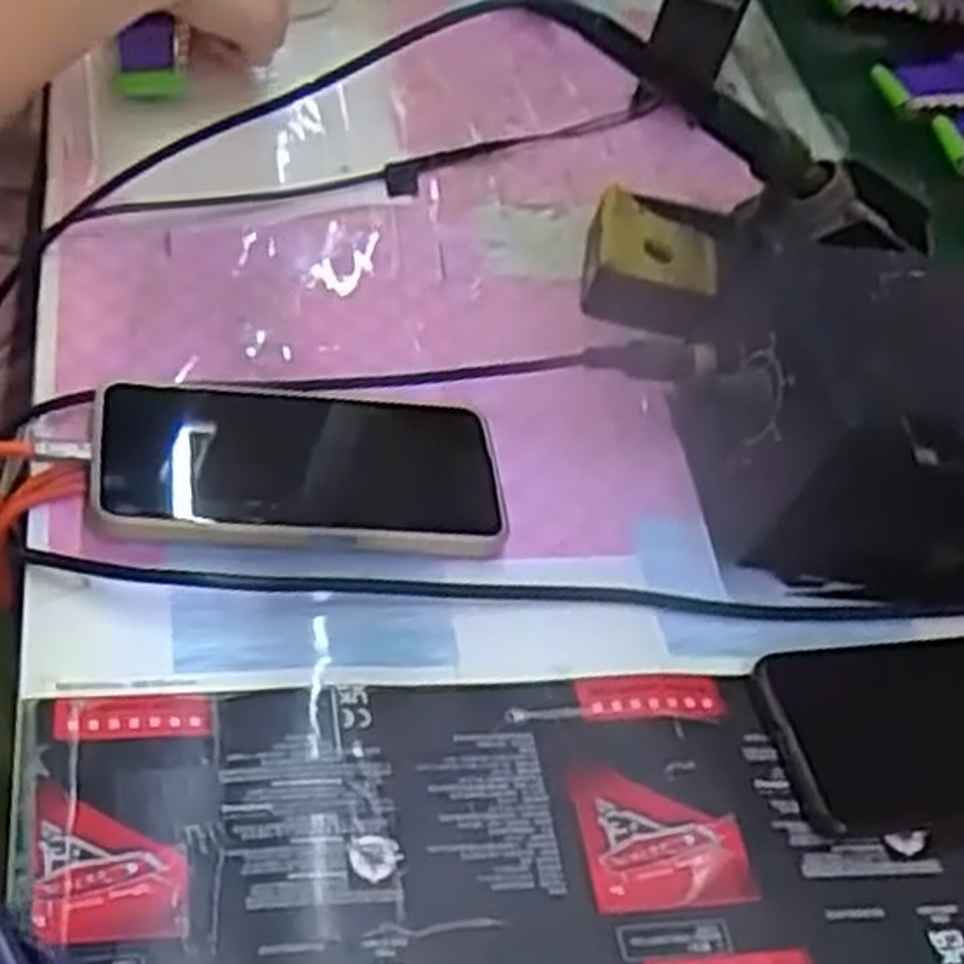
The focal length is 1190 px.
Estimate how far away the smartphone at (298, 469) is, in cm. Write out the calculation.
Opposite edges: (90, 456), (498, 482)
Real size across the view ≈ 16.6 cm
Size in pixels = sqrt((498 - 90)^2 + (482 - 456)^2) = 409 px
Depth = focal length * real size / size in pixels = 1190 * 16.6 / 409 = 48.3 cm
